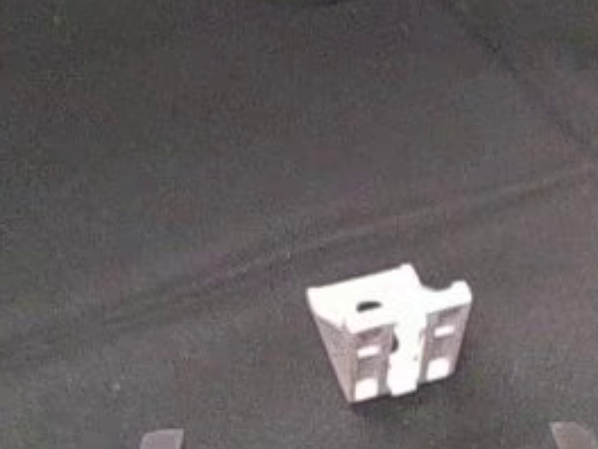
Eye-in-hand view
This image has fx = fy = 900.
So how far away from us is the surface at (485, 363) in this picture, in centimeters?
27.6 centimeters
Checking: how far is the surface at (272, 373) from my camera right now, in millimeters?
276 millimeters
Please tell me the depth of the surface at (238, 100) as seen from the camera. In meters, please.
0.351 meters
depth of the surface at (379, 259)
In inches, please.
11.9 inches
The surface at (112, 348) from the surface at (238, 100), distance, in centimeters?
11.7 centimeters
